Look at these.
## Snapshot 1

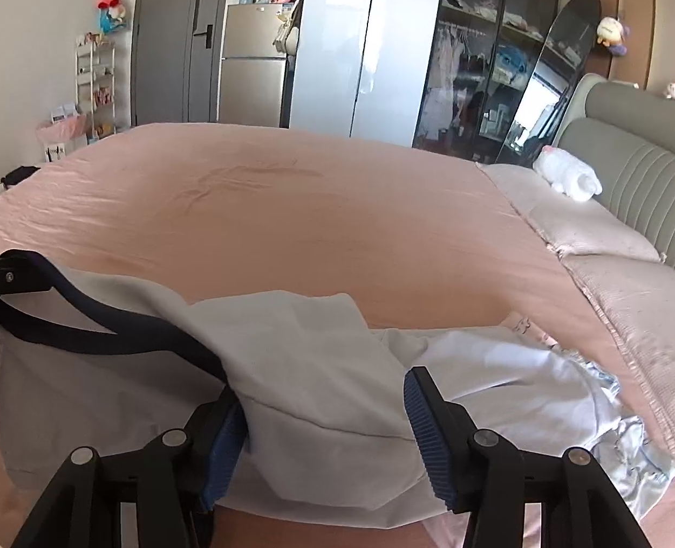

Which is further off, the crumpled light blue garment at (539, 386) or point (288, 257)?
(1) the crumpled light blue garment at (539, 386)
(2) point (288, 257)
2
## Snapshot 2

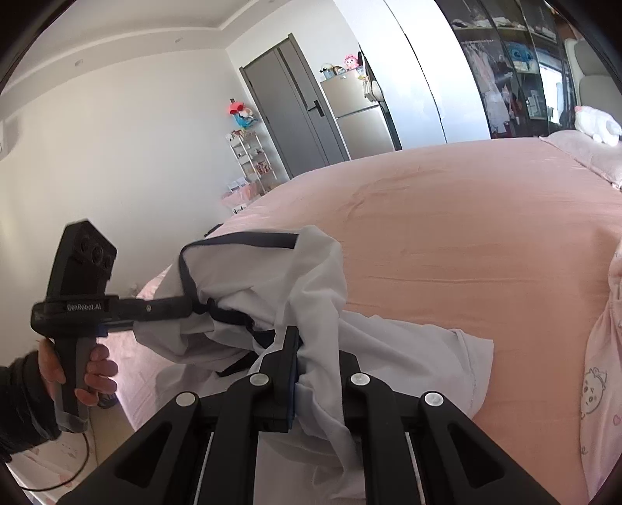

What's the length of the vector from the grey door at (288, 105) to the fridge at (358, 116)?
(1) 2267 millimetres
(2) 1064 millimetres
2
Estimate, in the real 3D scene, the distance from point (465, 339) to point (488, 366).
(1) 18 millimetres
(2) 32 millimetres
2
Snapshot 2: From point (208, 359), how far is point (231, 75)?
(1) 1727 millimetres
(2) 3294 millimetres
2
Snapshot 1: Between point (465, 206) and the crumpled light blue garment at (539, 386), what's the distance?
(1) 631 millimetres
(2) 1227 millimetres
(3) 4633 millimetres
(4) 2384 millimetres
1
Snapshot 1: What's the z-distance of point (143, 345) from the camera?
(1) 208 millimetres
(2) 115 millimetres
2
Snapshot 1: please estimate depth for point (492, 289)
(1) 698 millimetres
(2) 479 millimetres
2
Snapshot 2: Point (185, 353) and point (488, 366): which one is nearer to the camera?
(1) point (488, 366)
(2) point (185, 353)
1
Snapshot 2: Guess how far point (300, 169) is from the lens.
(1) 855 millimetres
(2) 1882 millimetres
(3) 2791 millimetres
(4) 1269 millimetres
3
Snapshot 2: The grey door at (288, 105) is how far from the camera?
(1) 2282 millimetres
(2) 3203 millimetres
1
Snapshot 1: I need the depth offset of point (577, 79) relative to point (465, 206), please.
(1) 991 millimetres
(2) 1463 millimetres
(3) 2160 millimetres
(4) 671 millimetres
4
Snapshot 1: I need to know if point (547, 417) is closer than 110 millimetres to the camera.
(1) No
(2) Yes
1
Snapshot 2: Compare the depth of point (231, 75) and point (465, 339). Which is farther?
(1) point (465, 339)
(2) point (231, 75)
2
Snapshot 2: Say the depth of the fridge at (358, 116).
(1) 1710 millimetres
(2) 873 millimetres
1
